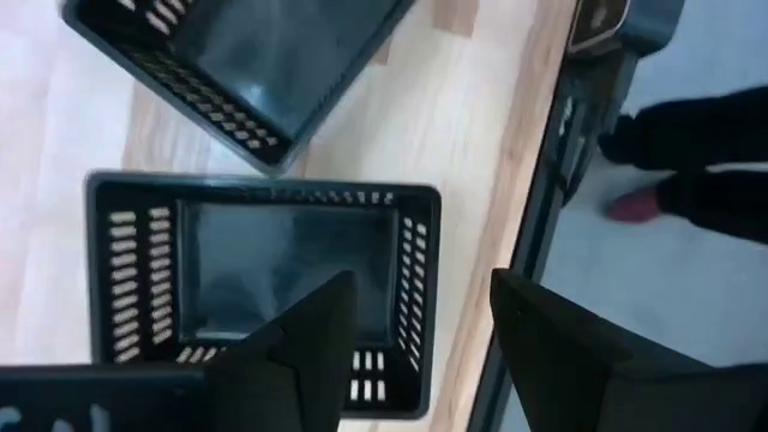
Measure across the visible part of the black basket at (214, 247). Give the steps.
Actual size ≈ 15.5 cm
Edge pixels: (90, 288), (434, 303)
Size in pixels = √((434 - 90)² + (303 - 288)²) = 344 px
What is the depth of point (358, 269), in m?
0.232
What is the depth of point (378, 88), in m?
0.222
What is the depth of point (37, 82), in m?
0.211
